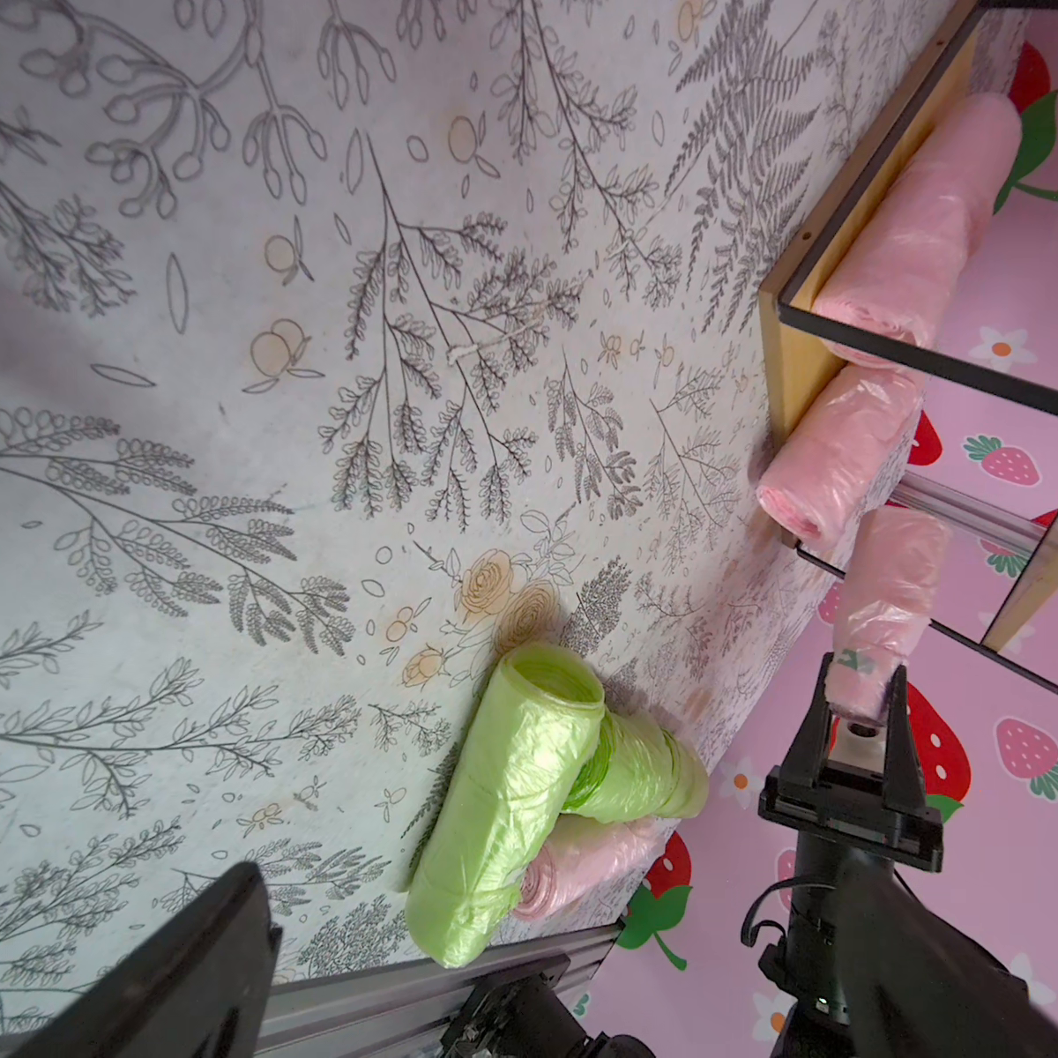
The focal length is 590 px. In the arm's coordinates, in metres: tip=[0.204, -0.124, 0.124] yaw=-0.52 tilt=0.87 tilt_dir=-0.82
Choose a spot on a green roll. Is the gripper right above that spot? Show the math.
Green roll: pixel (528, 747)
Where the gripper would land: (240, 563)
Error right in the picture ≈ 0.063 m
Error up in the picture ≈ -0.114 m
Picture right, in the arm's axes = (cos(yaw), sin(yaw)) = (cos(-0.52), sin(-0.52)) = (0.868, -0.497)
Picture up, in the arm's axes = (-sin(yaw), cos(yaw)) = (0.497, 0.868)
Move = error right × picture right + error up × picture up = 0.063 × (0.868, -0.497) + (-0.114) × (0.497, 0.868) = (-0.002, -0.130) m
Target = tip + move = (0.204, -0.124) + (-0.002, -0.130) = (0.202, -0.254) m
Distance to move = √((-0.002)² + (-0.130)²) = 0.130 m
Lined up (within 0.02 m)? 0.130 ≥ 0.02, so no
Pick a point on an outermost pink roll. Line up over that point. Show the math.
Outermost pink roll: pixel (887, 292)
Where the gripper would land: (240, 563)
Error right in the picture ≈ 0.310 m
Error up in the picture ≈ 0.001 m
Picture right, in the arm's axes = (cos(yaw), sin(yaw)) = (cos(-0.52), sin(-0.52)) = (0.868, -0.497)
Picture up, in the arm's axes = (-sin(yaw), cos(yaw)) = (0.497, 0.868)
Move = error right × picture right + error up × picture up = 0.310 × (0.868, -0.497) + 0.001 × (0.497, 0.868) = (0.270, -0.153) m
Target = tip + move = (0.204, -0.124) + (0.270, -0.153) = (0.474, -0.277) m
Distance to move = √(0.270² + (-0.153)²) = 0.310 m
Lined up already (within 0.02 m)? 0.310 ≥ 0.02, so no
